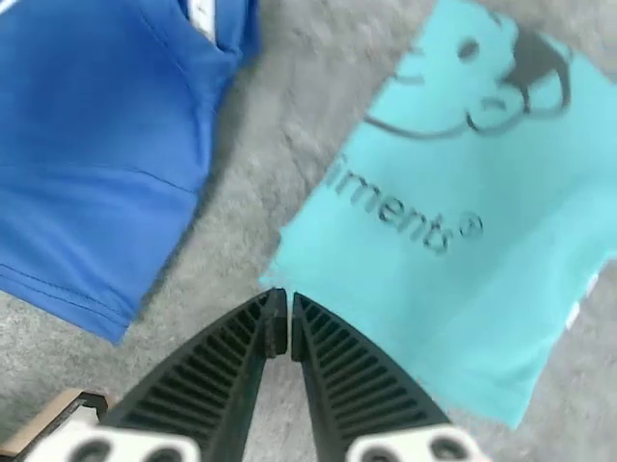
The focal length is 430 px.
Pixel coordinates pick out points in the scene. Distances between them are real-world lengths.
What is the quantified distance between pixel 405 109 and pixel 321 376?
0.142m

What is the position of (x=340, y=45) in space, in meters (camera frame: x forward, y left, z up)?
(0.246, -0.013, 0.105)

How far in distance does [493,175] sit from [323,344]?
144 millimetres

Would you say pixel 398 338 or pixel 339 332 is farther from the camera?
pixel 398 338

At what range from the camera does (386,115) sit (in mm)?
201

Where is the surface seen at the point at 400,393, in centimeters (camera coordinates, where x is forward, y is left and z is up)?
(9.2, -1.7, -3.4)

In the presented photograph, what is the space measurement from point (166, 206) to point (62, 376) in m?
0.123

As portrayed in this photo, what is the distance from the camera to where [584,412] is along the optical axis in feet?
1.058

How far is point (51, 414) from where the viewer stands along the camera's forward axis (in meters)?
0.263

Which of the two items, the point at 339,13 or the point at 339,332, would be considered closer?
the point at 339,332

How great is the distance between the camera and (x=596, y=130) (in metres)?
0.205

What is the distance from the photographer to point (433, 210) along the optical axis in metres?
0.214

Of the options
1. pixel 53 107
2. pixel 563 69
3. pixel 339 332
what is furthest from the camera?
pixel 53 107

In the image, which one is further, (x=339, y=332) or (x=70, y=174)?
(x=70, y=174)

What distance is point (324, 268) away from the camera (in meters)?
0.214

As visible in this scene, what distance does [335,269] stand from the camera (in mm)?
215

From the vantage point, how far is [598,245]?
21.4 cm

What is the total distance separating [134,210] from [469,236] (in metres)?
0.178

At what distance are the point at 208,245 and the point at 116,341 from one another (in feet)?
0.255

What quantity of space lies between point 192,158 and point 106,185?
48 mm

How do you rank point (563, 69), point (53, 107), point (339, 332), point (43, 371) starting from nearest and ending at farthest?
1. point (339, 332)
2. point (563, 69)
3. point (53, 107)
4. point (43, 371)

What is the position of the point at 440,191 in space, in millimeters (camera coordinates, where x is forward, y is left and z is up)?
(212, -60, 20)

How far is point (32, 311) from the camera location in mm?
250
